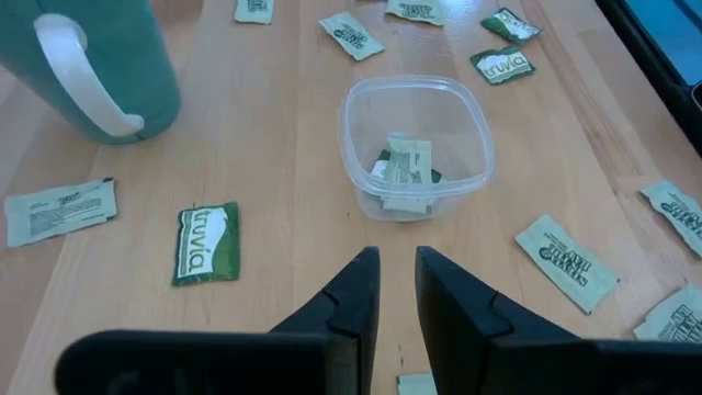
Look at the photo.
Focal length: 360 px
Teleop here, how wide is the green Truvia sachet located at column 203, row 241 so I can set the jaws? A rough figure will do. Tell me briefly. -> That'd be about 4 centimetres.
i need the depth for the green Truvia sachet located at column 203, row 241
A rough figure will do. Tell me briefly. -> 22 centimetres, roughly.
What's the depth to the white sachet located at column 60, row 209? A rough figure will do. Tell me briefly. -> About 23 centimetres from the camera.
